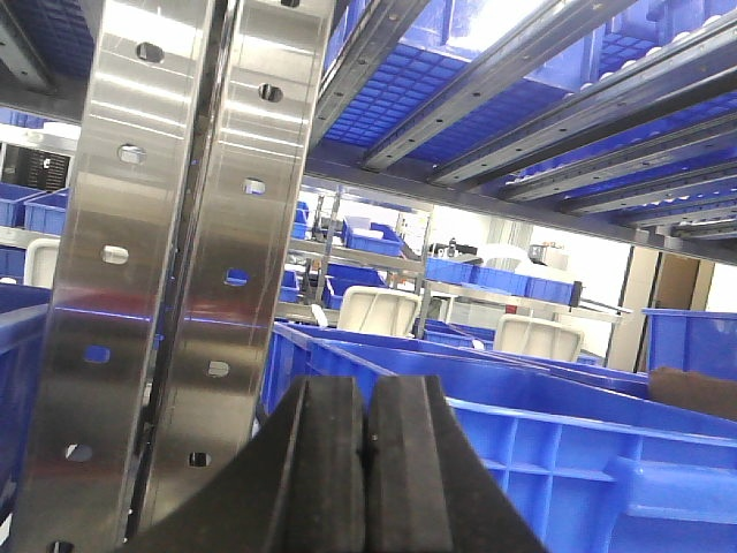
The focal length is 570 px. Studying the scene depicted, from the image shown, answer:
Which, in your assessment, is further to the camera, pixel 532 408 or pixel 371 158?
pixel 371 158

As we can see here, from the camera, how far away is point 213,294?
0.966 ft

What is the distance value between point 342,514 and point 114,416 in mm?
240

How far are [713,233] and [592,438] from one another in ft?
3.776

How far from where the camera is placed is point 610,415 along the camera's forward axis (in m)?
0.608

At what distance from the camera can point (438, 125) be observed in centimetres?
80.2

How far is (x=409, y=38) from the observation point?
605mm

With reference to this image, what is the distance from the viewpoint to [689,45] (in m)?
0.534

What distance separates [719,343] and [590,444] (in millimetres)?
1004

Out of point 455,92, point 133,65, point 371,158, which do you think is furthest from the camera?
point 371,158

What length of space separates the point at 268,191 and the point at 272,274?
1.70 inches

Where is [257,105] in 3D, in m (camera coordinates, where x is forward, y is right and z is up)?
(0.293, -0.051, 0.075)

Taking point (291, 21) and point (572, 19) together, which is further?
point (572, 19)

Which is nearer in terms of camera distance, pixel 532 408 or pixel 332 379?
pixel 332 379

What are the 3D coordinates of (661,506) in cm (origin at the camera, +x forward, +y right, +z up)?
(30.4, 16.2, -13.6)

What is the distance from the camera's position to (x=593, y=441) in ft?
1.028

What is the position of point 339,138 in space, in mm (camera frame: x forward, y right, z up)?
(1031, -30, 203)

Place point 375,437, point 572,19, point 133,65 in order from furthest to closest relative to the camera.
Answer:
point 572,19 > point 133,65 > point 375,437

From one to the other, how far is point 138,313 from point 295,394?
194 millimetres

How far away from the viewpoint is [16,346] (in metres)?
0.230

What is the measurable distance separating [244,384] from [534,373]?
539 mm

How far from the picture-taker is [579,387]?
0.665 meters

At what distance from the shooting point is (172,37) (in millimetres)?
275
